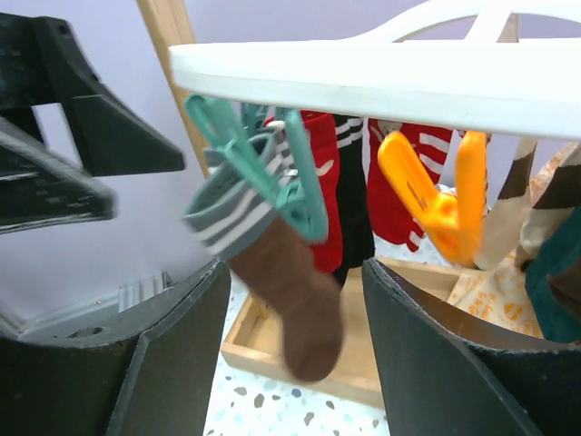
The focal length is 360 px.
For this image, determine the depth of point (392, 400). (in cm) No need to be exact. Reply in plain English.
Answer:
Point (392, 400) lies at roughly 10 centimetres from the camera.
Assess if point (16, 164) is at a larger distance from the camera than point (438, 304). (yes/no)
Answer:
Yes.
So is point (254, 301) further from the camera than 30 centimetres, would you say? (yes/no)
Answer:
Yes.
Work out how far point (382, 363) is from the camera's viewpoint. (in cm) No need to be exact. Reply in plain English.
Answer:
In this image, the depth of point (382, 363) is roughly 11 centimetres.
Estimate the camera's range to point (70, 196). (in cm) No need to be exact. Reply in plain English.
Answer:
In camera coordinates, point (70, 196) has a depth of 16 centimetres.
Give me the range from the camera to point (107, 337). (in cm) No need to be exact. Reply in plain English.
Answer:
Seen from the camera, point (107, 337) lies at a depth of 7 centimetres.
